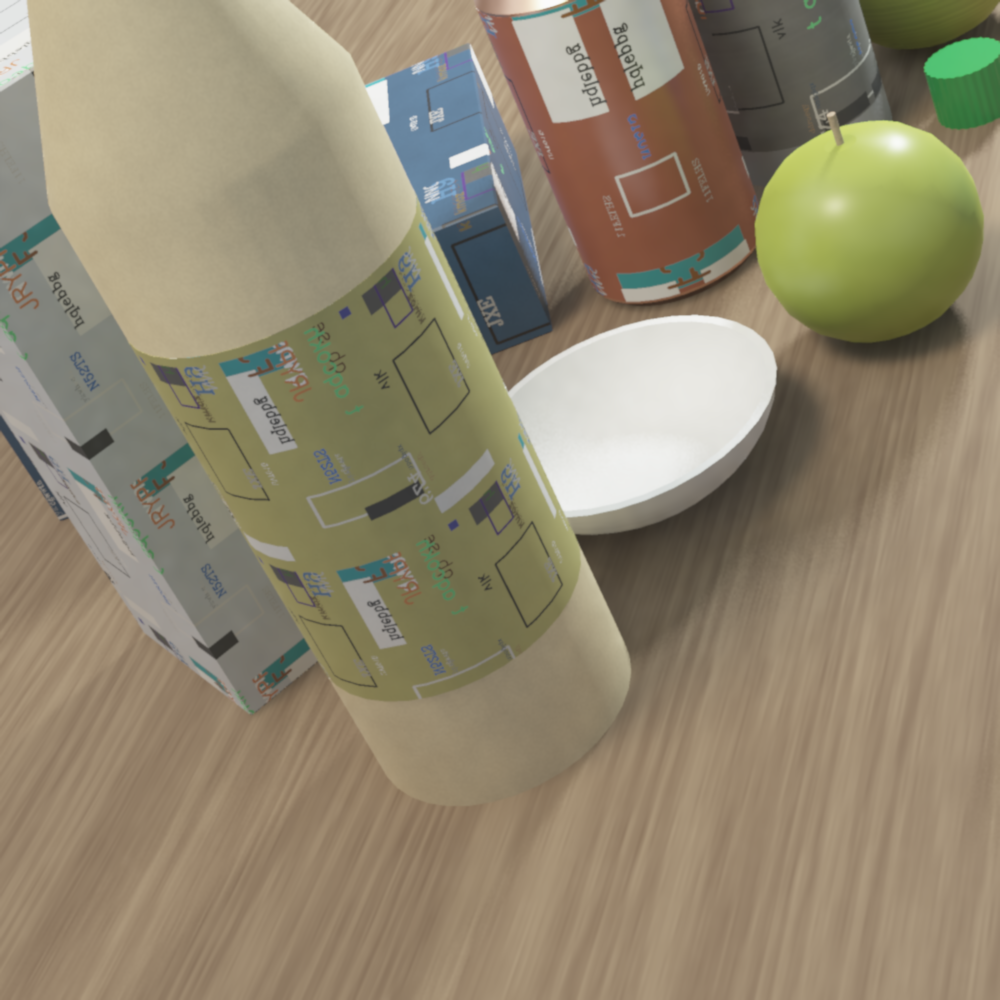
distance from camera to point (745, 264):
26in
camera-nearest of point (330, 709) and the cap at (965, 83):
point (330, 709)
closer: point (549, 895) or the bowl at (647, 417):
point (549, 895)
